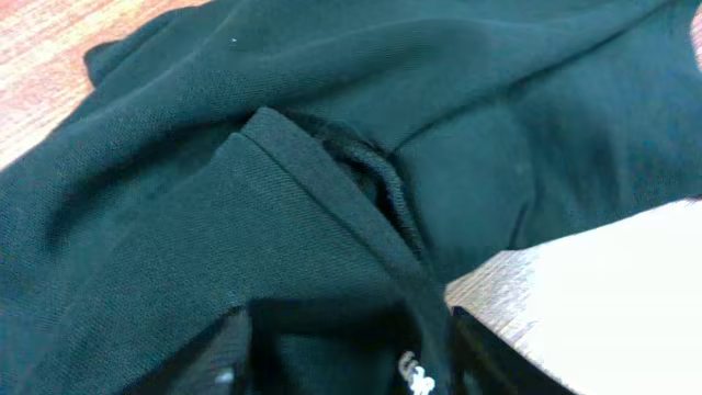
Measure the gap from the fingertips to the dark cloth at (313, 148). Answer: 52 mm in a straight line.
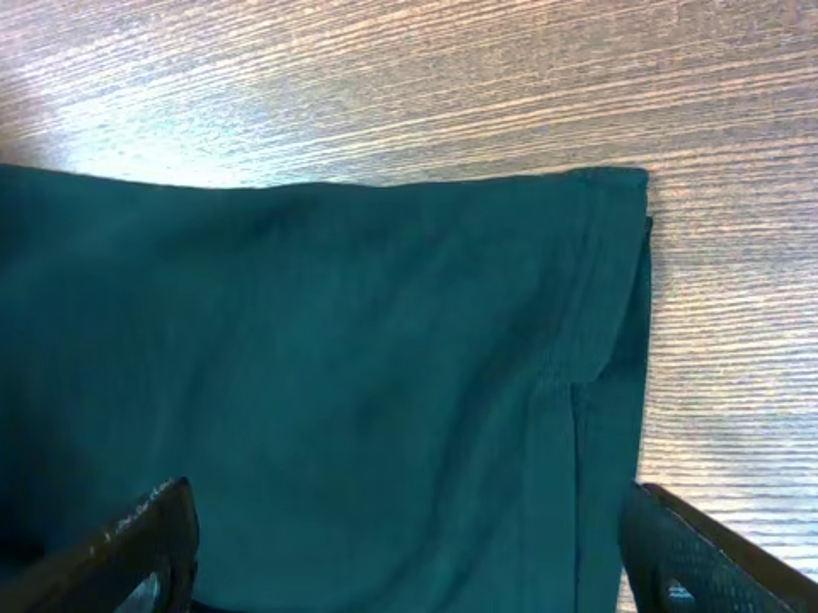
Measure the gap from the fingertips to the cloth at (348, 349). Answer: 134 mm in a straight line.
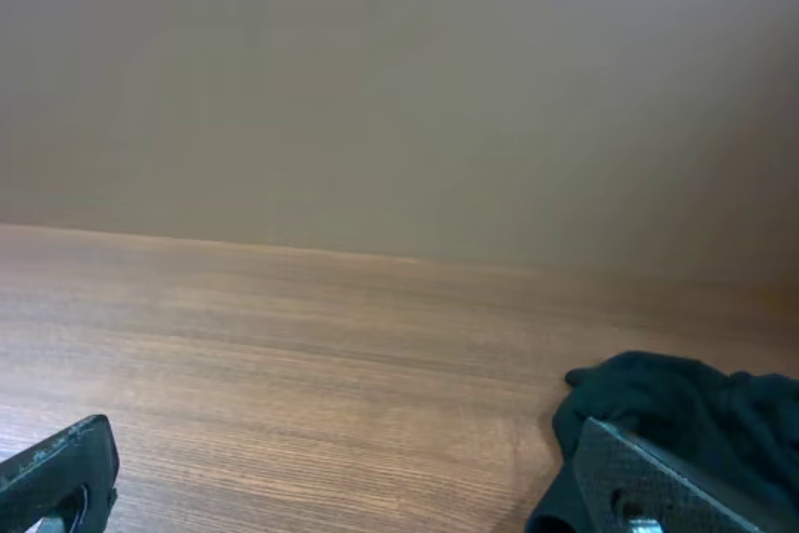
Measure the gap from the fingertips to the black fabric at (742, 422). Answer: 330 mm in a straight line.
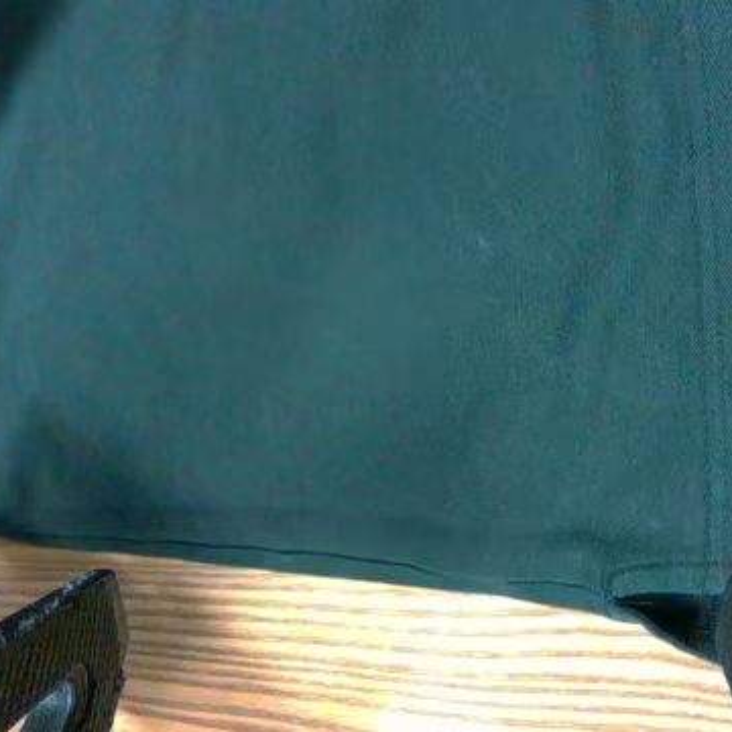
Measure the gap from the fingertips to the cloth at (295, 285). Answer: 167 mm in a straight line.
